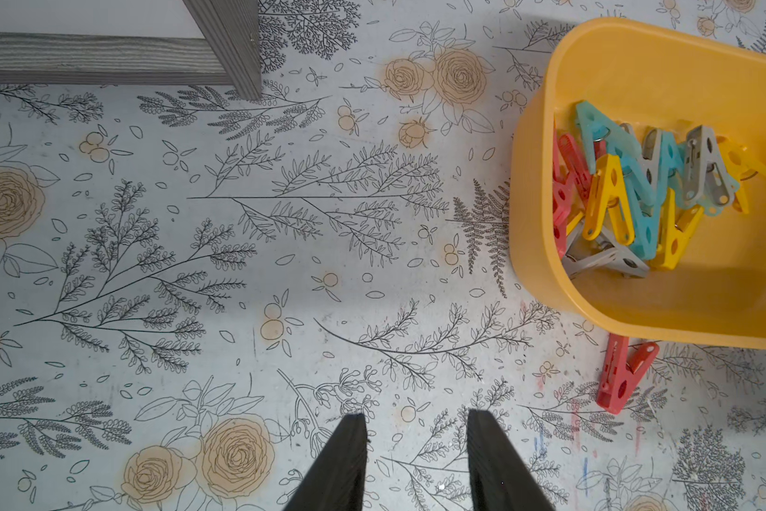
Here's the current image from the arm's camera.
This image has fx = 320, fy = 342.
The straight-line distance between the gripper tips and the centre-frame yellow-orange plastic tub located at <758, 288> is 303mm.
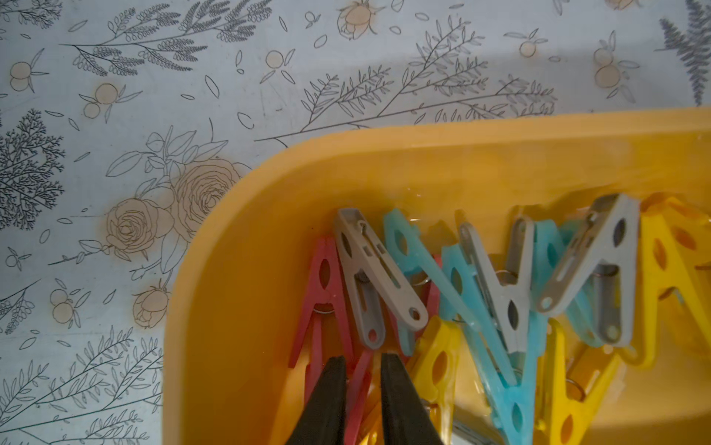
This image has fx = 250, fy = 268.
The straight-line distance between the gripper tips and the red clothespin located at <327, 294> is 31mm.
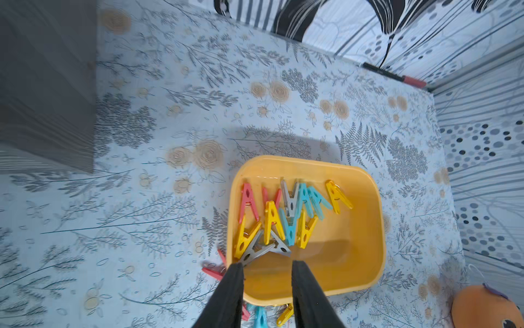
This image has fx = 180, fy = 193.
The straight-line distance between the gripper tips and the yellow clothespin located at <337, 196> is 270mm.
